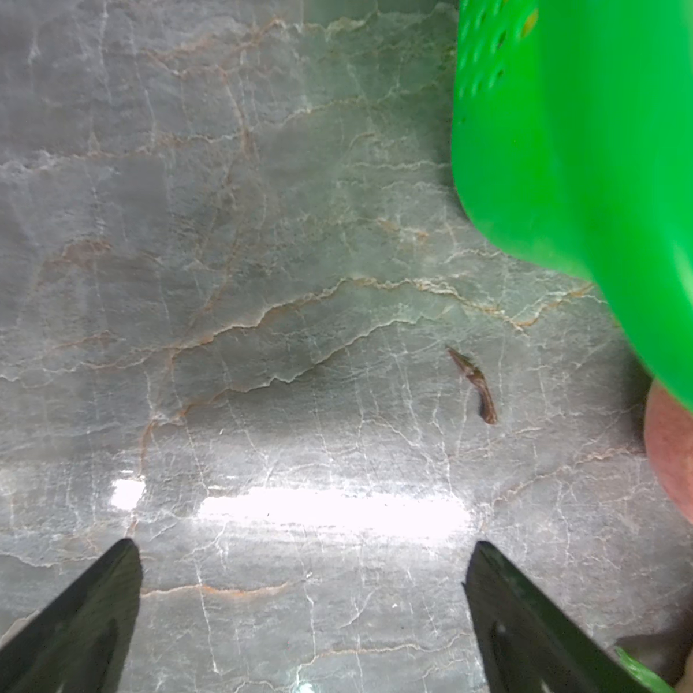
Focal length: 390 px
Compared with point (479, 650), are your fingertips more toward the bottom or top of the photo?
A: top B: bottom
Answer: A
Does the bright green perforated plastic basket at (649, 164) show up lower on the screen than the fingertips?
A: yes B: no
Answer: B
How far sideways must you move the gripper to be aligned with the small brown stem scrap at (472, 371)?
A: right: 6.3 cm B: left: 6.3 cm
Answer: A
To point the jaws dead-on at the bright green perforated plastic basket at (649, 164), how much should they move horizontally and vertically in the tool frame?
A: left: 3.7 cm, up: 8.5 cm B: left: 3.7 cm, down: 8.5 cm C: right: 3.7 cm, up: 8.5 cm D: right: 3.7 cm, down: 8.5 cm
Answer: C
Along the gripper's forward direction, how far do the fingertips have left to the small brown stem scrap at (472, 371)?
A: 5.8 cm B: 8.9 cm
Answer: A
